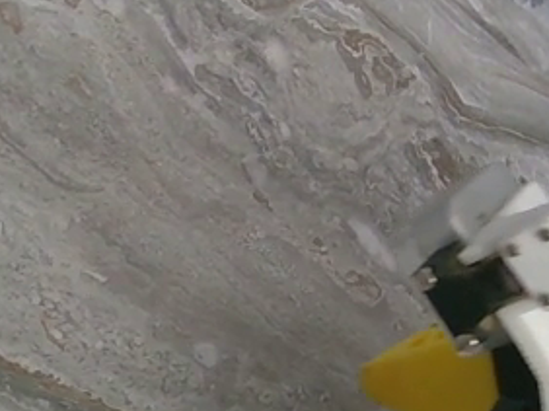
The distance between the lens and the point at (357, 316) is 35.6 centimetres.
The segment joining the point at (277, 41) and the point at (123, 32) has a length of 9.1 centimetres.
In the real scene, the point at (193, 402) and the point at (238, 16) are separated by 20.7 centimetres, point to point.
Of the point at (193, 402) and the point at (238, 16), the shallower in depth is the point at (193, 402).
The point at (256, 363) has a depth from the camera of 31.6 centimetres.
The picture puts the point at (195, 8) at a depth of 38.8 centimetres.
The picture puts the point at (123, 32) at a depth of 35.5 centimetres.
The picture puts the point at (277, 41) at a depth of 41.0 centimetres.
